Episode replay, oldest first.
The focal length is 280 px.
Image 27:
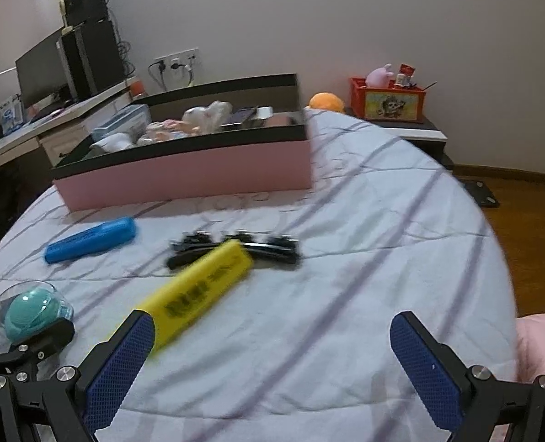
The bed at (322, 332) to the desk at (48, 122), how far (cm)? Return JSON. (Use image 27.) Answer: {"value_cm": 131.3}
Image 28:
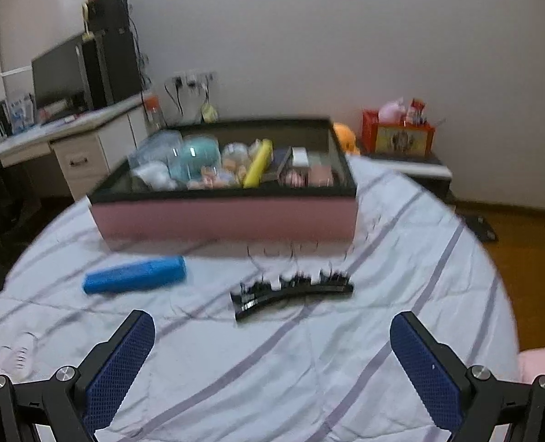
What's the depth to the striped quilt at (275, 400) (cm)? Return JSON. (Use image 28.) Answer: {"value_cm": 14.3}
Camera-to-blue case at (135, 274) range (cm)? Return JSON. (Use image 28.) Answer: {"value_cm": 21.8}
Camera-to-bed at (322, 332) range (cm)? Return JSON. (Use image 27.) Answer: {"value_cm": 13.6}
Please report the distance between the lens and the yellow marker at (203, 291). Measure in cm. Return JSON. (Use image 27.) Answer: {"value_cm": 15.4}
